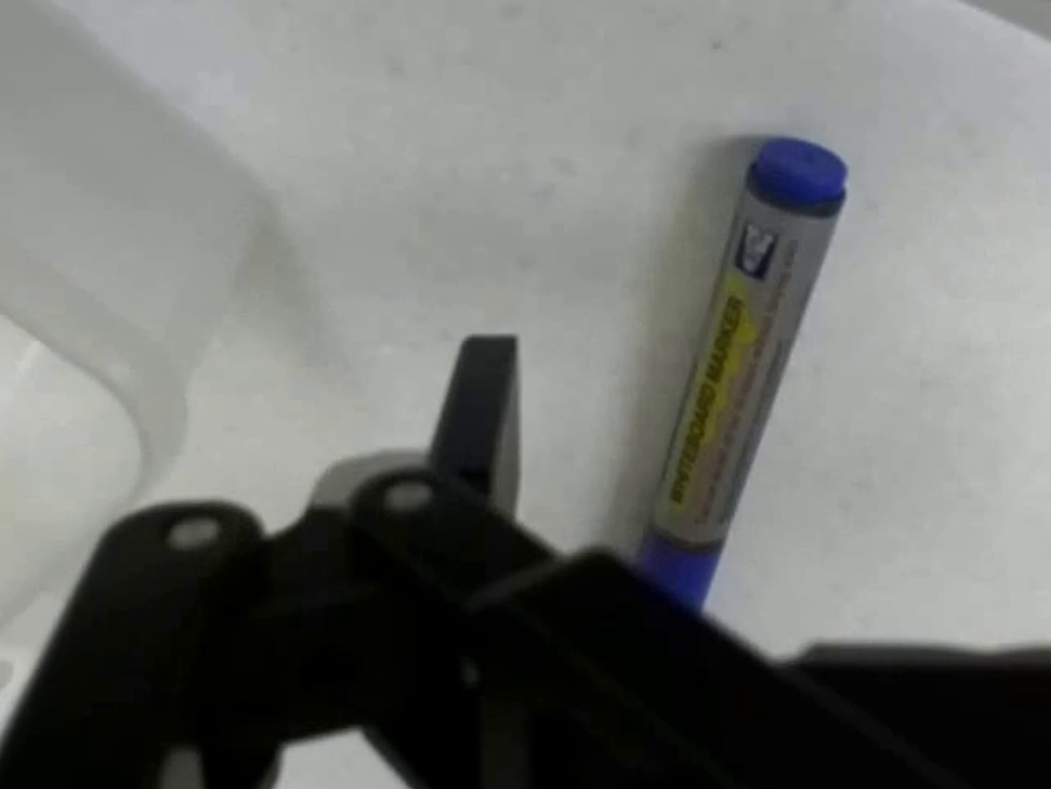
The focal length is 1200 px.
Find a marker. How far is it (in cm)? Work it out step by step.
Pixel: (794, 194)
Edge pixels: (697, 356), (777, 384)
Apparent size = sqrt((777 - 697)^2 + (384 - 356)^2) = 85 px
Actual size ≈ 1.7 cm
Distance = focal length * actual size / apparent size = 1200 * 1.7 / 85 = 24.0 cm
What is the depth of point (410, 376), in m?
0.26
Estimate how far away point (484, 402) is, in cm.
13.5
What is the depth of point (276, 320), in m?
0.25
